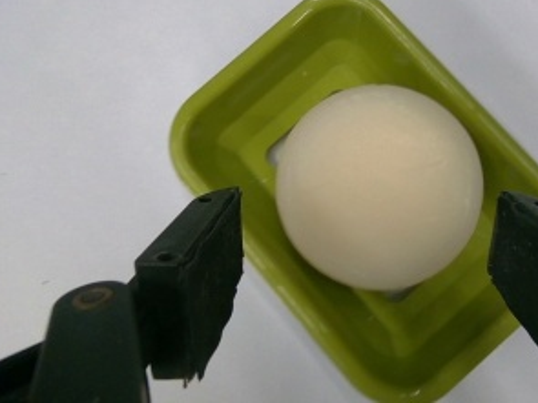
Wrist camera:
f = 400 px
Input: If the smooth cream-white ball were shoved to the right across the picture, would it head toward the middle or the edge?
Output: the edge
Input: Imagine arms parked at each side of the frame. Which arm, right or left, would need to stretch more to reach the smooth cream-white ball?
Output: left
